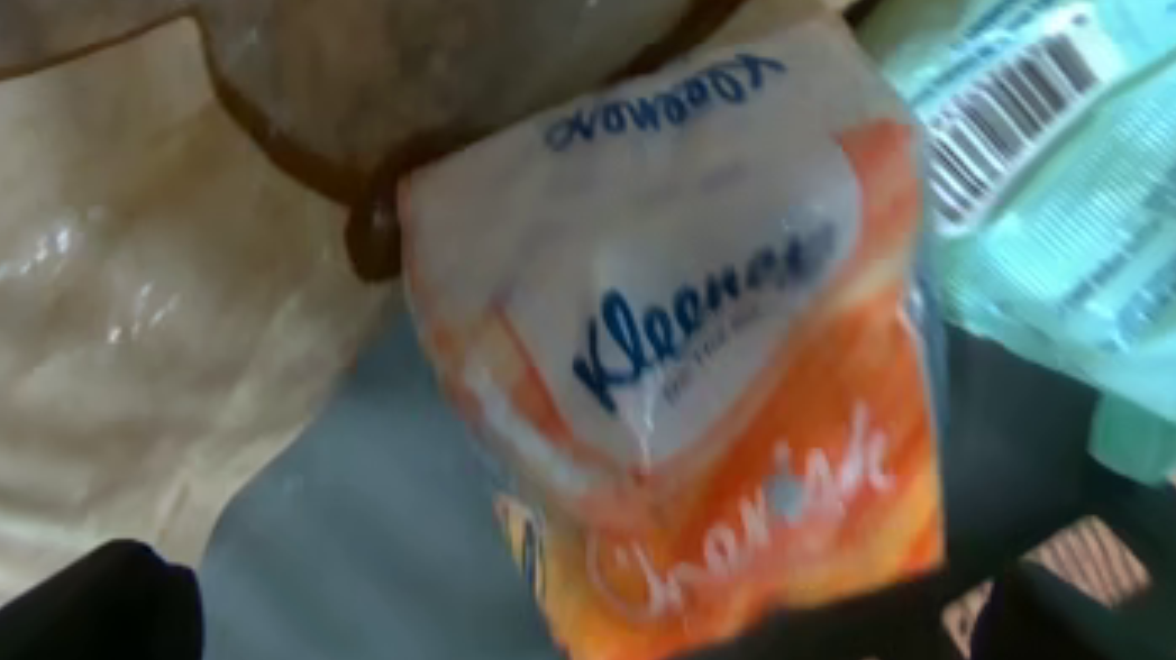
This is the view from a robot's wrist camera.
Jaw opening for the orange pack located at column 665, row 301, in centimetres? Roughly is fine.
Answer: 5 centimetres.
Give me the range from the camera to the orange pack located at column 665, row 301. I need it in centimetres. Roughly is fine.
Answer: 10 centimetres.
